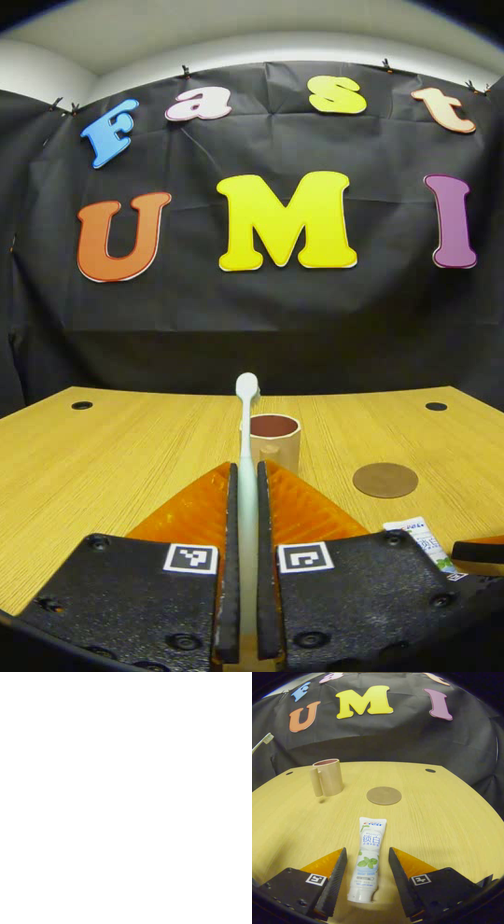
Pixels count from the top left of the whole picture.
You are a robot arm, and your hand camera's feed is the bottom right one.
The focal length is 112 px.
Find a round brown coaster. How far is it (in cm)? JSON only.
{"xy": [384, 795], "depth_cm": 29.0}
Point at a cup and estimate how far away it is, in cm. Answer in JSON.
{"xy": [328, 777], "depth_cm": 26.8}
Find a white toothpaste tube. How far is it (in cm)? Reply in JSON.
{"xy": [369, 854], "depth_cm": 13.4}
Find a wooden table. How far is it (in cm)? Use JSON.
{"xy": [442, 819], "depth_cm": 20.2}
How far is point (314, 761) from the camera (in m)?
0.67
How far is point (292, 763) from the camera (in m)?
0.71
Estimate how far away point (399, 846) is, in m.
0.16
